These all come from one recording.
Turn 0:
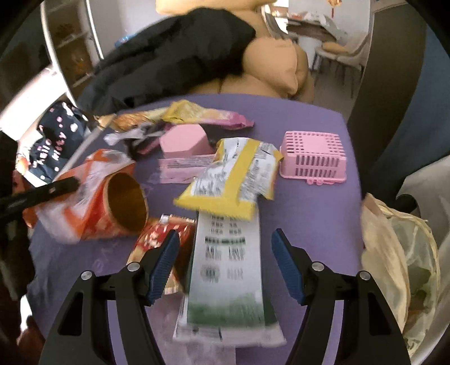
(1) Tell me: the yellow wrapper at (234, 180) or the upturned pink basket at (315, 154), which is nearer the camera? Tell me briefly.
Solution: The yellow wrapper is nearer the lens.
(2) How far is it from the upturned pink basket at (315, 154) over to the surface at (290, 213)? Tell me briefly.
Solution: Estimated: 2.6 in.
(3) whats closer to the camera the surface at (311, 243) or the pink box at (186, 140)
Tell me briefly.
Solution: The surface at (311, 243), I think.
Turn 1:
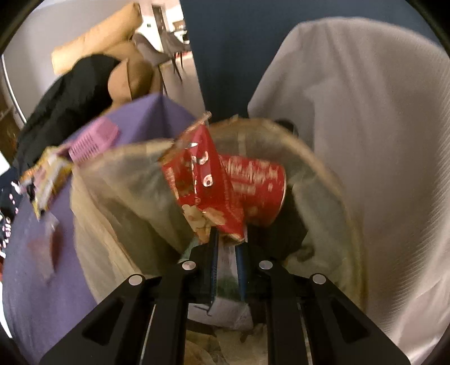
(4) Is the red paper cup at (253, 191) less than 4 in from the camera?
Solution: no
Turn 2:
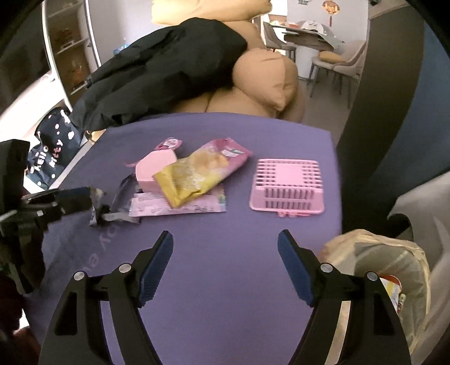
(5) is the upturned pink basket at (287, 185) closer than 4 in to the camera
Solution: no
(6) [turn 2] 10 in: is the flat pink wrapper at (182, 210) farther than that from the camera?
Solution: no
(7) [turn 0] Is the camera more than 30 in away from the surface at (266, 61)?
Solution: no
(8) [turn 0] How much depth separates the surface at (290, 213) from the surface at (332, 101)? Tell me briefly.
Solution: My estimate is 45.7 in.
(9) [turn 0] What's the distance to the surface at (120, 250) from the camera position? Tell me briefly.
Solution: Its depth is about 6.4 in.
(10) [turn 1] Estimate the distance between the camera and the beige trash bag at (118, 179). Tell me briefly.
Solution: The beige trash bag at (118, 179) sits about 6.0 in away.
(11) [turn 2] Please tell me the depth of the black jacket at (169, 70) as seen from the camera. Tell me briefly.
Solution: About 14.5 in.
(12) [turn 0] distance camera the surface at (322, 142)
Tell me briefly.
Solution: Roughly 6.7 in from the viewpoint.
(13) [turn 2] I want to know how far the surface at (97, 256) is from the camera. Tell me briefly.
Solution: Approximately 6.6 in.
